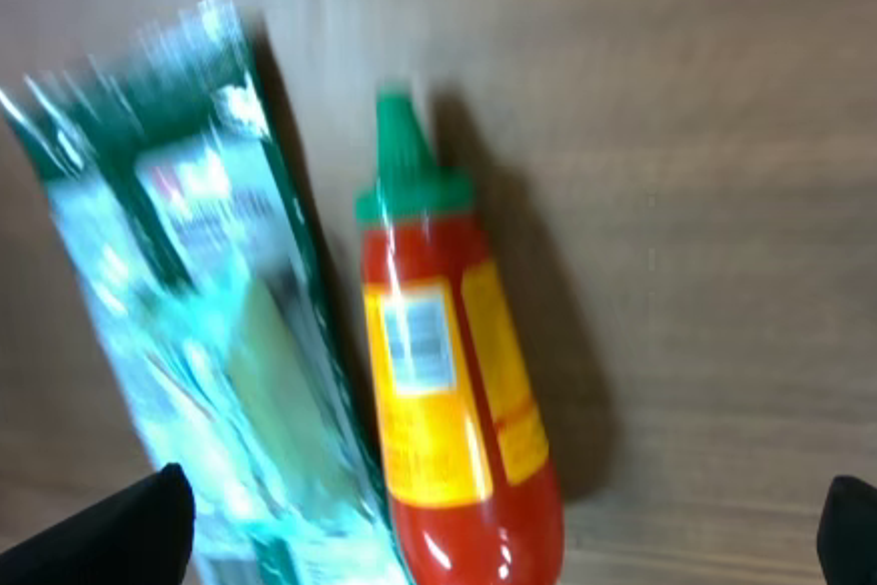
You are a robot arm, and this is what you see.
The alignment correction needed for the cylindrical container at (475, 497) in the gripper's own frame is 1.1cm to the left and 8.4cm down.
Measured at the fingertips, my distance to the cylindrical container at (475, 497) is 12.3cm.
